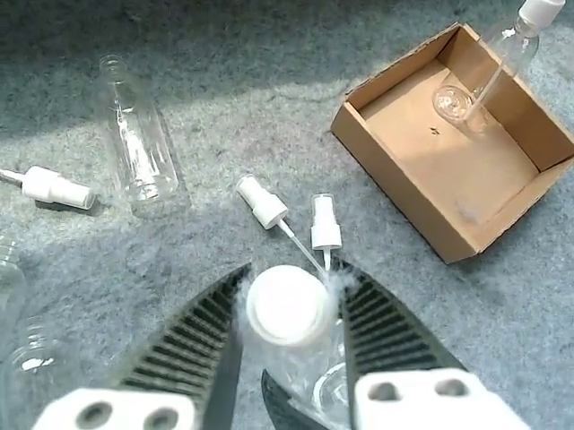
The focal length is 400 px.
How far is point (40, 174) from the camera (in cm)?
27.7
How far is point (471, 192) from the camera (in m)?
0.356
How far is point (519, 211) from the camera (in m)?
0.319
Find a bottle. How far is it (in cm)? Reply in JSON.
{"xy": [513, 40], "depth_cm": 30.2}
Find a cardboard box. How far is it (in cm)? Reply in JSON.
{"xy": [463, 185], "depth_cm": 35.7}
